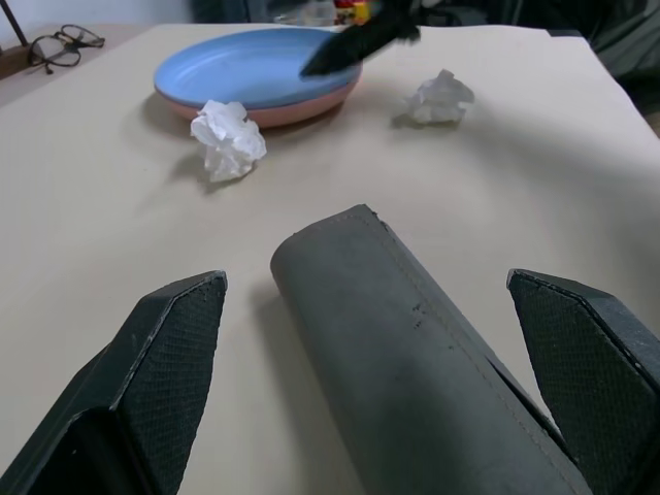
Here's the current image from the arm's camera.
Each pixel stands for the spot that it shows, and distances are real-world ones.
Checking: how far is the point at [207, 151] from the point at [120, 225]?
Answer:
2.9 inches
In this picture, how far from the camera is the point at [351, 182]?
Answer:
10.9 inches
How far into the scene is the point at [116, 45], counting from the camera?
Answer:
21.9 inches
